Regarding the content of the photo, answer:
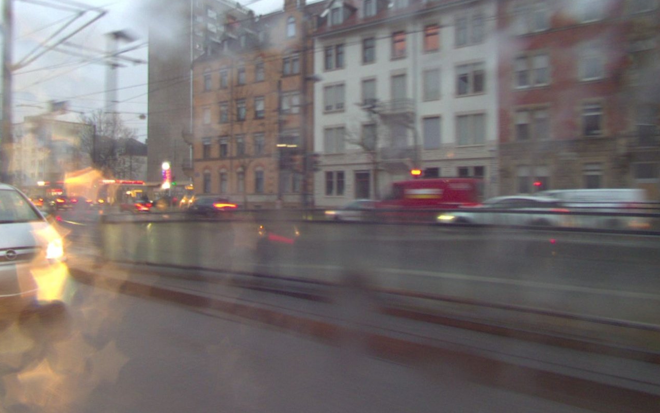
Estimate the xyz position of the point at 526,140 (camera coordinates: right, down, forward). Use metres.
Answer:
(12.84, -4.27, 35.73)

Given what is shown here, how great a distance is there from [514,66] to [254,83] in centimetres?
2306

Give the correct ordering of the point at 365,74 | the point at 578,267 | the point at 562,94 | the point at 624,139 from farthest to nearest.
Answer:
the point at 365,74
the point at 562,94
the point at 624,139
the point at 578,267

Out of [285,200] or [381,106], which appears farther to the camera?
[285,200]

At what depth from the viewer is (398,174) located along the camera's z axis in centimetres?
4048

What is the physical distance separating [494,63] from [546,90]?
3.86m

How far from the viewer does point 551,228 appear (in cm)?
1594

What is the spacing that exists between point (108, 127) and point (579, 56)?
32249 mm

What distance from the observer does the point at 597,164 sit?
33.5m

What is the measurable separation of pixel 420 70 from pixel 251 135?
56.1ft

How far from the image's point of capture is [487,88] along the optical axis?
3667 centimetres

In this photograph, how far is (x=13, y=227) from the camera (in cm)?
667

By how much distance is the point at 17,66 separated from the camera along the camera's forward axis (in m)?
13.8

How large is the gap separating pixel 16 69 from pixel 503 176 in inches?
1208

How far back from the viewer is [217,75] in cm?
5055

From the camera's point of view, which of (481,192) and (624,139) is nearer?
(481,192)

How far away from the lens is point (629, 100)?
106ft

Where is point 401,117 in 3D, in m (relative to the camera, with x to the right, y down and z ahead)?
(5.36, -6.61, 40.15)

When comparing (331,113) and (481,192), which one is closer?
(481,192)

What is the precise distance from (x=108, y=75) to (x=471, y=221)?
13086mm

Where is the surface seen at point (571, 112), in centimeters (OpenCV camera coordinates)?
(1497, -576, 3410)

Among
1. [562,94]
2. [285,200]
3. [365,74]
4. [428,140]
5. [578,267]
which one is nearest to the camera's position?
[578,267]

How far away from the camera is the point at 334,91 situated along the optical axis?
43362mm
